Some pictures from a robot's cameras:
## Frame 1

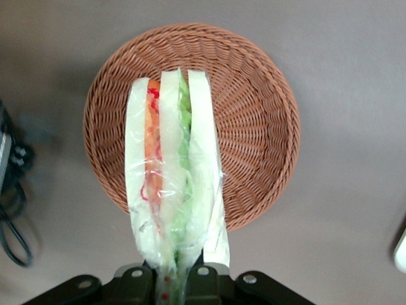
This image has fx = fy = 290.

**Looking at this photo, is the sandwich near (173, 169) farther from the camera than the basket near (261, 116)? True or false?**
False

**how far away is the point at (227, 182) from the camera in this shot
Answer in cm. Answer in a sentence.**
The estimated depth of the point at (227, 182) from the camera is 45 cm.

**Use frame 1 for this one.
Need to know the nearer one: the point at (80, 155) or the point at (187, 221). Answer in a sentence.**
Out of the point at (80, 155) and the point at (187, 221), closest to the camera is the point at (187, 221).

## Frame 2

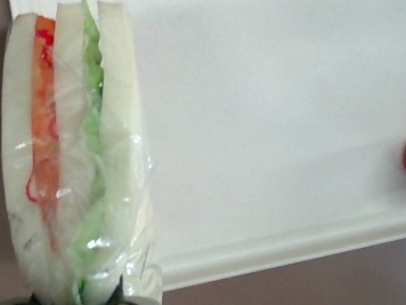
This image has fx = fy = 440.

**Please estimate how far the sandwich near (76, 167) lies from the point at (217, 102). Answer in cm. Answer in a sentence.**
The point at (217, 102) lies at a distance from the sandwich near (76, 167) of about 18 cm.

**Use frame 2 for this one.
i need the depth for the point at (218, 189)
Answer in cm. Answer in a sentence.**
The point at (218, 189) sits 31 cm from the camera.

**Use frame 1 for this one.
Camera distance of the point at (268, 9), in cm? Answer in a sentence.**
Along the camera's viewing axis, the point at (268, 9) is 39 cm out.

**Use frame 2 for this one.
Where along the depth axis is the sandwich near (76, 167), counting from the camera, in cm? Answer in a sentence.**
From where the picture was taken, the sandwich near (76, 167) is about 12 cm away.

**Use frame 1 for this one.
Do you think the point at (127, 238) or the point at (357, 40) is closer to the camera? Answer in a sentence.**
Depth-wise, of the point at (127, 238) and the point at (357, 40), the nearer is the point at (357, 40).

